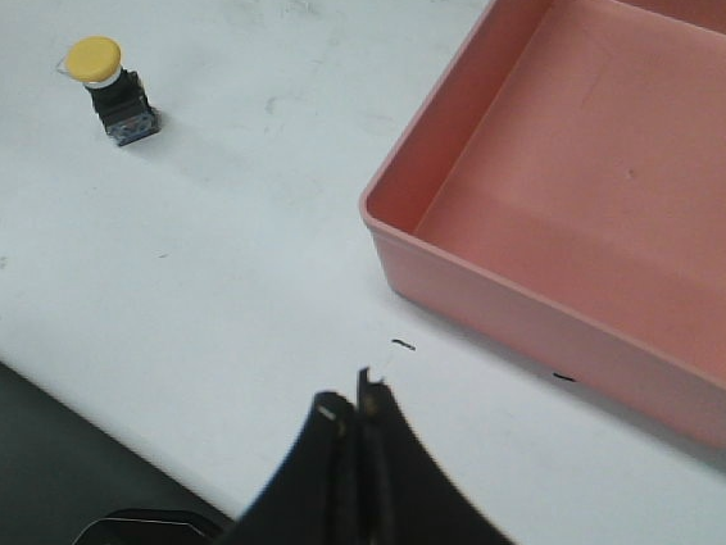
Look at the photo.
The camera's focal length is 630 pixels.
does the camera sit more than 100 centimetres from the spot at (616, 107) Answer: no
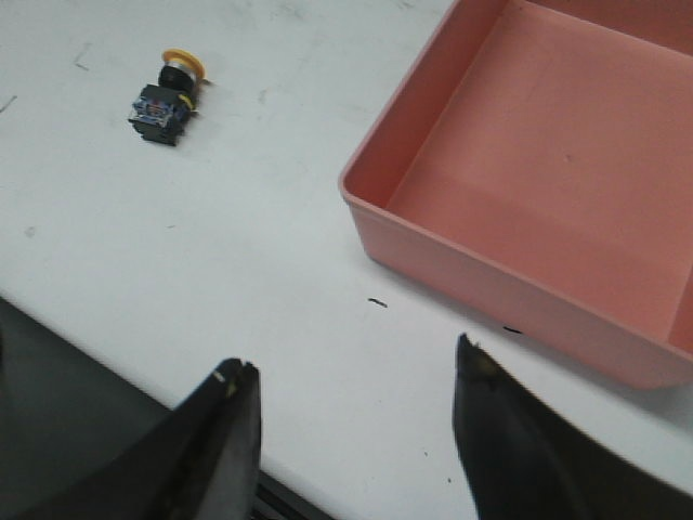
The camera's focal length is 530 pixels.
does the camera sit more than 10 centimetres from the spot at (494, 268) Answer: yes
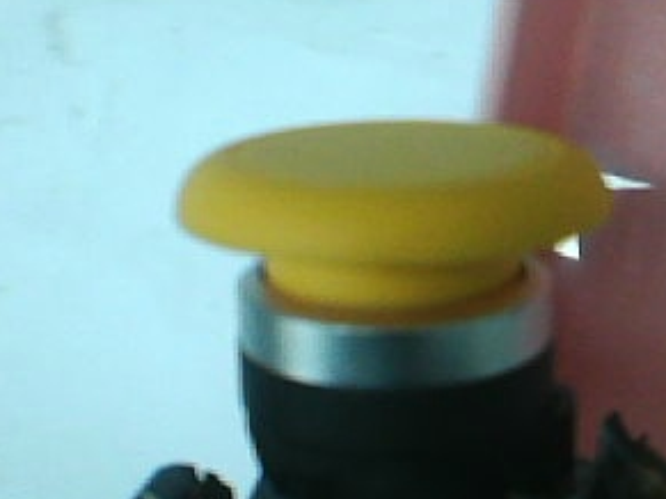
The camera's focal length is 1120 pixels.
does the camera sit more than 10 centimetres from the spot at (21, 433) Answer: yes
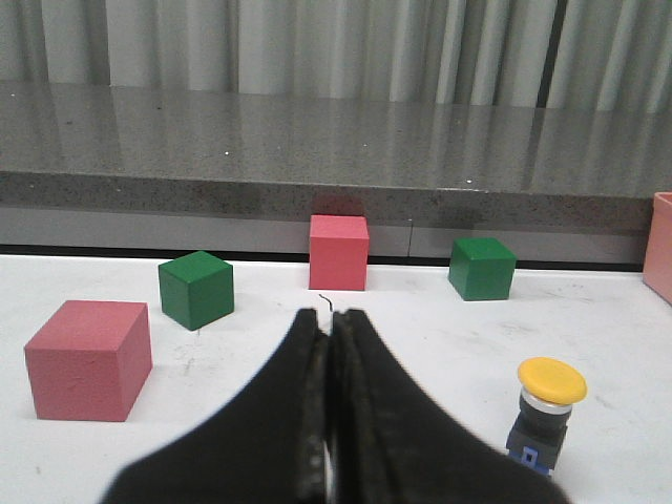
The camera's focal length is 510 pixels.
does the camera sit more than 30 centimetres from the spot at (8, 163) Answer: yes
